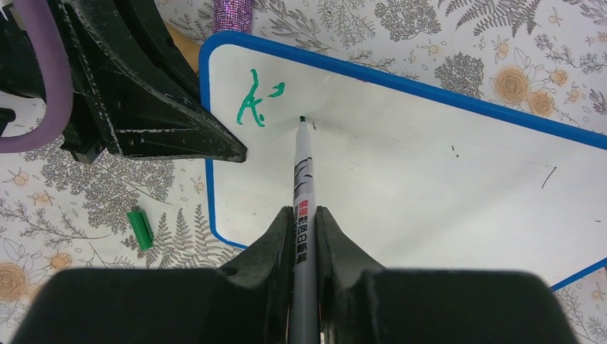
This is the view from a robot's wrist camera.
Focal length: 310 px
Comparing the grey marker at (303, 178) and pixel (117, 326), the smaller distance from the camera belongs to pixel (117, 326).
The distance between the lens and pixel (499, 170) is 18.3 centimeters.
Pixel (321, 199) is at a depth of 23.4 centimeters.
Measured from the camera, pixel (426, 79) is 33.8 centimeters away.
